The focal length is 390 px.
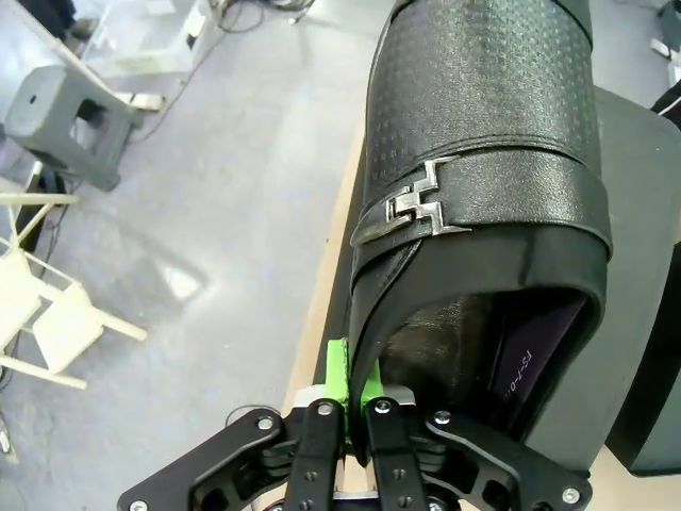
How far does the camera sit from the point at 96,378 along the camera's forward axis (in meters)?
1.215

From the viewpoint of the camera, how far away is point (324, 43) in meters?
1.343

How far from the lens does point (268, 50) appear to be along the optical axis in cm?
136.0

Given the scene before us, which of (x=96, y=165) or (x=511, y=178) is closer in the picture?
(x=511, y=178)

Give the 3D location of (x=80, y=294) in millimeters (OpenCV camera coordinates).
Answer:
(-867, 121, 1082)

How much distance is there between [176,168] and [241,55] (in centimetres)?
52.9

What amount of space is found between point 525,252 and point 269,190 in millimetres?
1234

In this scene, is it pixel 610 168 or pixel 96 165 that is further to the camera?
pixel 96 165

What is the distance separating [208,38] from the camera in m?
1.399

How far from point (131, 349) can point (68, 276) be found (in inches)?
17.15

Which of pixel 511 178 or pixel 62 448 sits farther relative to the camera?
pixel 62 448

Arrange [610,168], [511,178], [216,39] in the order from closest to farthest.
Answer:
1. [511,178]
2. [610,168]
3. [216,39]

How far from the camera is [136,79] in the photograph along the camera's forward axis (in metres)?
1.408

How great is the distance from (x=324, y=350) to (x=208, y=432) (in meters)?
1.160

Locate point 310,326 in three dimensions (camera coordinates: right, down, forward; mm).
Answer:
(-20, 48, 269)

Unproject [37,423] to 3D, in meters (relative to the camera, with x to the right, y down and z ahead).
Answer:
(-1.338, 0.732, 1.207)

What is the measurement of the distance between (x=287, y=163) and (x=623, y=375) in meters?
1.204

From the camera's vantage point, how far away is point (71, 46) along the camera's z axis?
1.553 metres

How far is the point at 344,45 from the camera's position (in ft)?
4.374

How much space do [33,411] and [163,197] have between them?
1158 millimetres

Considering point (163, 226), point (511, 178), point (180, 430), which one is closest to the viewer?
point (511, 178)

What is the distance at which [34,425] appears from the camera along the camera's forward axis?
1.207 metres

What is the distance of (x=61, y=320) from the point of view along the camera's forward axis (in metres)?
1.057
